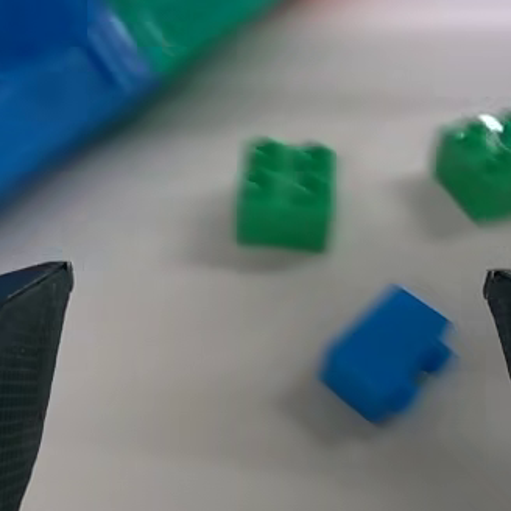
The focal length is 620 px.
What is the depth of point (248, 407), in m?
0.169
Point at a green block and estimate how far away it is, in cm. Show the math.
Location: (287, 183)
Edges: (281, 246), (292, 145)
Apparent size = sqrt((292 - 281)^2 + (246 - 145)^2) = 102 px
Real size ≈ 3.6 cm
Depth = focal length * real size / apparent size = 620 * 3.6 / 102 = 21.9 cm
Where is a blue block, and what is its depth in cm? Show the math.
Location: (377, 366)
Edges: (346, 402), (429, 308)
Apparent size = sqrt((429 - 346)^2 + (402 - 308)^2) = 125 px
Real size ≈ 3.5 cm
Depth = focal length * real size / apparent size = 620 * 3.5 / 125 = 17.4 cm
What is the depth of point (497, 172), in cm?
20.9
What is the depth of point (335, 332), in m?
0.187
